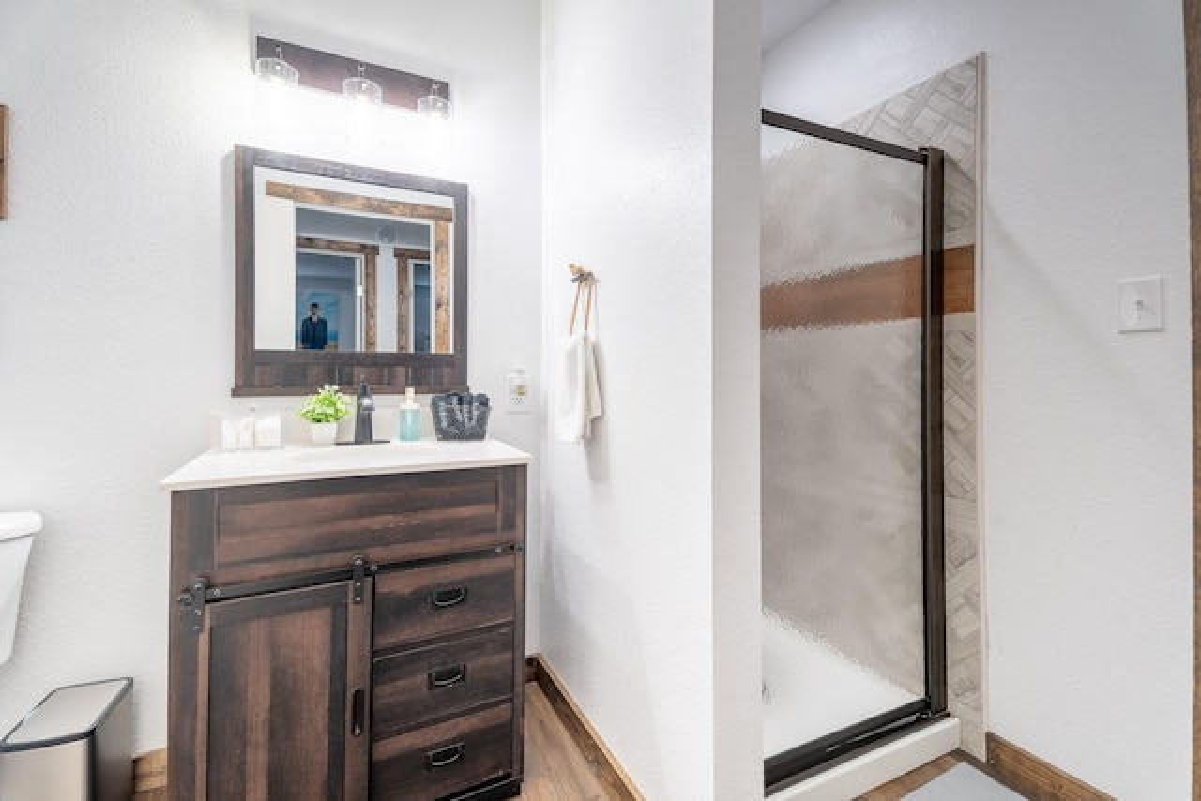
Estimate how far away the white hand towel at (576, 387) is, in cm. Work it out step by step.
Edges: (579, 332), (578, 442)
Physical size ~ 32.1 cm
Apparent size = sqrt((579 - 578)**2 + (442 - 332)**2) = 110 px
Focal length ~ 530 px
Depth = focal length * physical size / apparent size = 530 * 32.1 / 110 = 154.7 cm
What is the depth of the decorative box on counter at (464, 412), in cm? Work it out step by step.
Edges: (430, 411), (491, 411)
Physical size ~ 19.6 cm
Apparent size = 491 - 430 = 61 px
Depth = focal length * physical size / apparent size = 530 * 19.6 / 61 = 170.3 cm
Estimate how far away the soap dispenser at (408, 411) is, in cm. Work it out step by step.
Edges: (409, 386), (409, 441)
Physical size ~ 17.8 cm
Apparent size = 441 - 386 = 55 px
Depth = focal length * physical size / apparent size = 530 * 17.8 / 55 = 171.5 cm
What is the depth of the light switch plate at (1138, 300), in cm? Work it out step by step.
Edges: (1141, 277), (1141, 332)
Physical size ~ 12.6 cm
Apparent size = 332 - 277 = 55 px
Depth = focal length * physical size / apparent size = 530 * 12.6 / 55 = 121.4 cm
